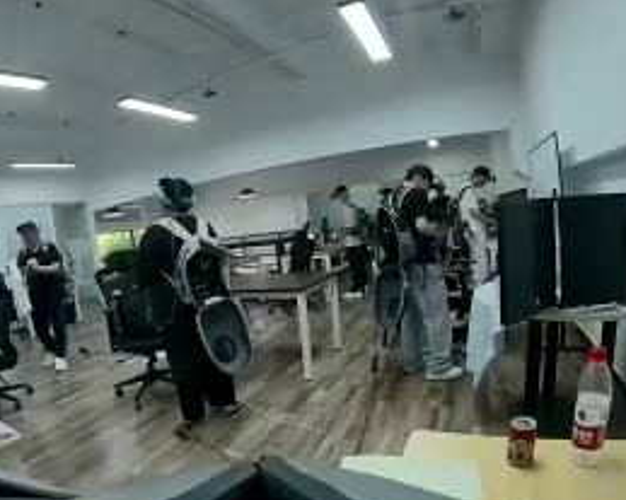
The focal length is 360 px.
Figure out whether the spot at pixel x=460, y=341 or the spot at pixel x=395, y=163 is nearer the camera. the spot at pixel x=460, y=341
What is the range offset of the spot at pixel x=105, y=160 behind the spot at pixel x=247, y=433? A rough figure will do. about 14 feet
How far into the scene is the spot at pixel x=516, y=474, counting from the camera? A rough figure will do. about 2 feet
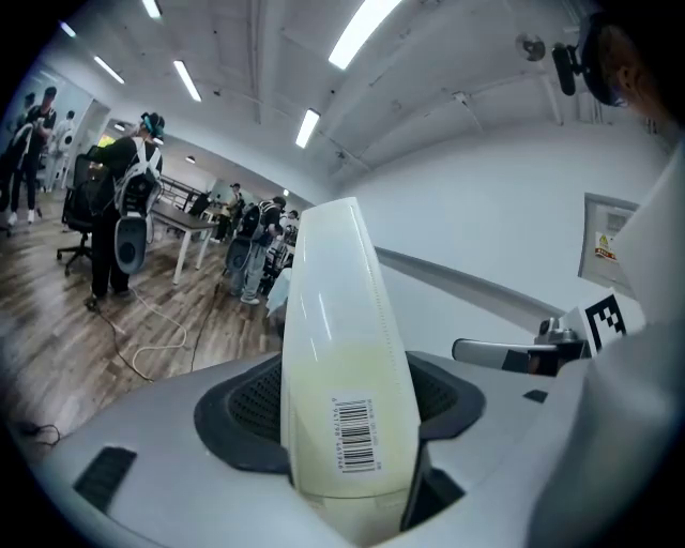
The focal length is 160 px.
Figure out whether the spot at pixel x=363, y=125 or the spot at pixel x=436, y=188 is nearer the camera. the spot at pixel x=436, y=188
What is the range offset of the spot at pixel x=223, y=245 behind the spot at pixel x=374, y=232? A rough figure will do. about 6 feet
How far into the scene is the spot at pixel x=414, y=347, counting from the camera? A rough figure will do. about 4 feet
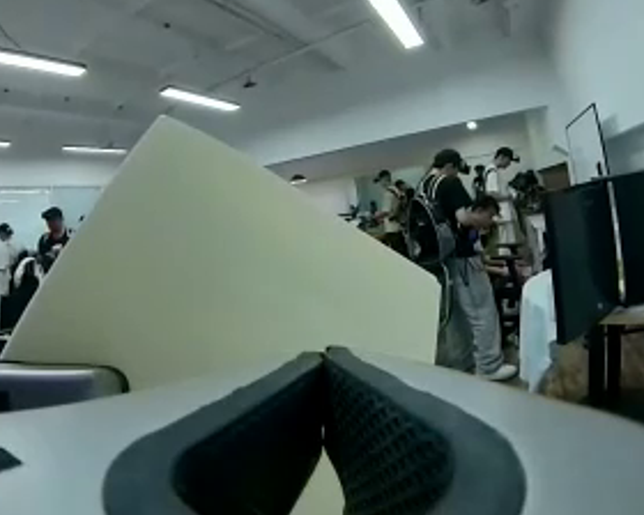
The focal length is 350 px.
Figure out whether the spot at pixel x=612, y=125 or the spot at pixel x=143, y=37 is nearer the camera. the spot at pixel x=612, y=125
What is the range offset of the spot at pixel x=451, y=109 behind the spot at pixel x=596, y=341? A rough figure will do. about 9 feet
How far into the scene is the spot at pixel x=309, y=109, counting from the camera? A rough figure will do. about 16 feet
